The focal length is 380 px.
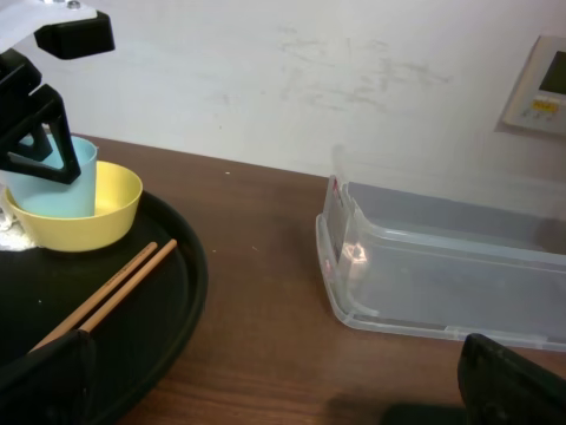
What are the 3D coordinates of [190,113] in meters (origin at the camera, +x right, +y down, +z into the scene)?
(-0.143, -0.152, 0.585)

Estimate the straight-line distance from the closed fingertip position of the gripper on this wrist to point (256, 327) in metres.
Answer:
0.24

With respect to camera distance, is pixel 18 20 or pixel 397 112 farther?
pixel 397 112

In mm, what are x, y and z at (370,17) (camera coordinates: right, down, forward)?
(119, -264, 517)

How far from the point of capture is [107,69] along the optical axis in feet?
1.81

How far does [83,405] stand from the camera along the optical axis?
0.291 feet

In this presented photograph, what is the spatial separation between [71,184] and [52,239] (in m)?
0.06

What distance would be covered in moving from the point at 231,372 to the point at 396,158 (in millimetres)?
451

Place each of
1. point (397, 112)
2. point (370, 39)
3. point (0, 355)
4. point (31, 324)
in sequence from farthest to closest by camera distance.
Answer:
point (397, 112) > point (370, 39) > point (31, 324) > point (0, 355)

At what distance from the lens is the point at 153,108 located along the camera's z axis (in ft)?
1.91

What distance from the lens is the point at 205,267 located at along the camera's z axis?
0.34 metres

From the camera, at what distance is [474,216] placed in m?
0.51

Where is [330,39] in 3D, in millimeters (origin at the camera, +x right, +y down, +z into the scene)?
(66, -241, 532)

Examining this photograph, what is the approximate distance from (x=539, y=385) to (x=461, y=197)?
0.46m

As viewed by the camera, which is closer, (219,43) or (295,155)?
(219,43)

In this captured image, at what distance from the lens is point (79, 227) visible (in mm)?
330

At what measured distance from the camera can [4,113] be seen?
22.6 cm

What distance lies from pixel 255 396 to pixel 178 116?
0.45 meters

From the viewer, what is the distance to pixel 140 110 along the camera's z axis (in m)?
0.58

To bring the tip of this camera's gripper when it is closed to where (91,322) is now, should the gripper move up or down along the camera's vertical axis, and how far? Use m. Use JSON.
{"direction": "down", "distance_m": 0.048}

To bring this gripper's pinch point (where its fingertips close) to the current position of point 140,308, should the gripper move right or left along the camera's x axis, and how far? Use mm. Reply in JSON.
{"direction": "left", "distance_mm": 114}

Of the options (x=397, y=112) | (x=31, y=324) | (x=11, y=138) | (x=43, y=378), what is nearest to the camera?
(x=43, y=378)

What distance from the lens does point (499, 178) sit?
47.6 centimetres

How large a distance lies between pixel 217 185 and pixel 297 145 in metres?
0.15

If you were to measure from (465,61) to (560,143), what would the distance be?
21.3cm

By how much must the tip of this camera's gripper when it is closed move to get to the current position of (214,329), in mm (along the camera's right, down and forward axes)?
(-54, 62, 218)
